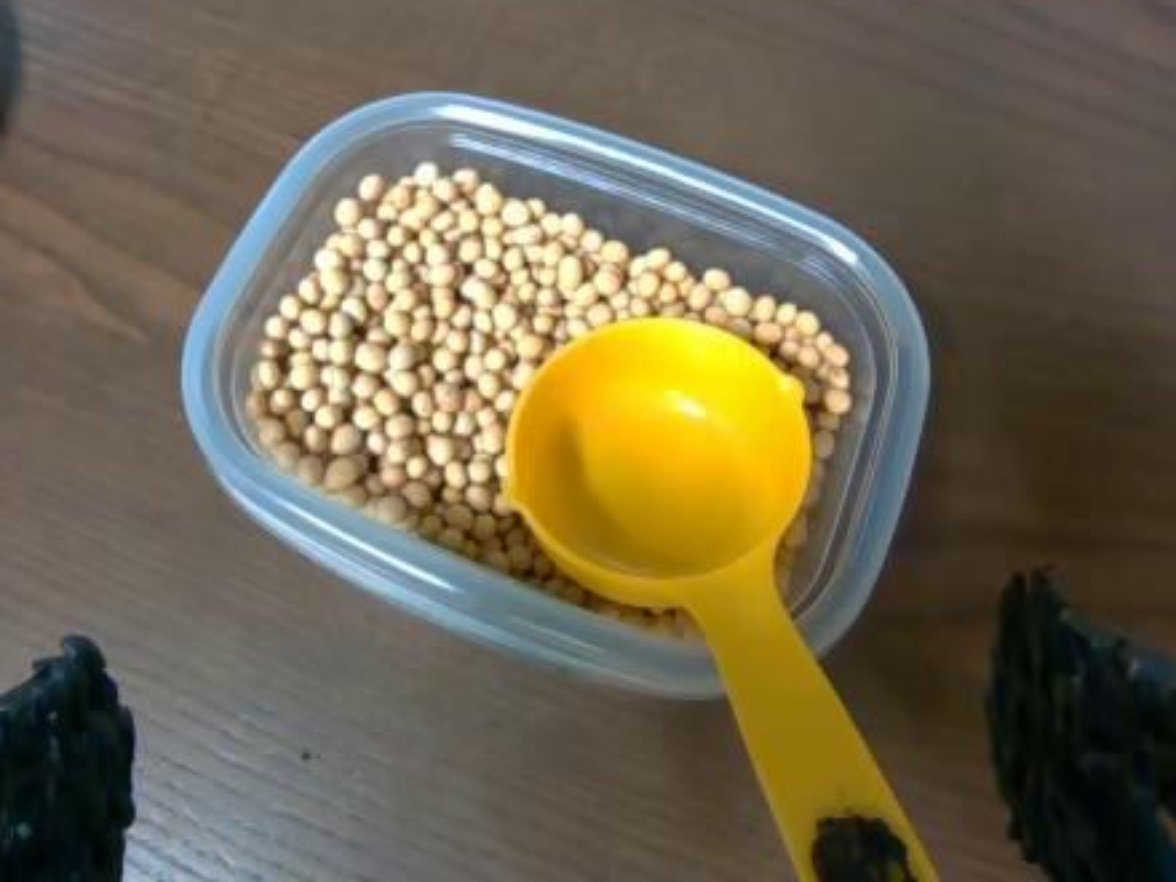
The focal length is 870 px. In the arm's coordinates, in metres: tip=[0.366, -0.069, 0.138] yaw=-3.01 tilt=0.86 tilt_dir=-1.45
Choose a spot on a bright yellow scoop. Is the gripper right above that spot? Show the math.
Bright yellow scoop: at (674, 463)
Going straight down, the gripper lands at: (520, 759)
Offset right in the image ≈ 0.037 m
Offset up in the image ≈ 0.067 m
Image right, in the arm's axes = (cos(yaw), sin(yaw)) = (cos(-3.01), sin(-3.01)) = (-0.991, -0.131)
Image up, in the arm's axes = (-sin(yaw), cos(yaw)) = (0.131, -0.991)
Move = offset right × image right + offset up × image up = 0.037 × (-0.991, -0.131) + 0.067 × (0.131, -0.991) = (-0.028, -0.071) m
New position = tip + move = (0.366, -0.069) + (-0.028, -0.071) = (0.338, -0.140) m
Distance to move = √((-0.028)² + (-0.071)²) = 0.076 m
Lined up (within 0.02 m)? 0.076 ≥ 0.02, so no
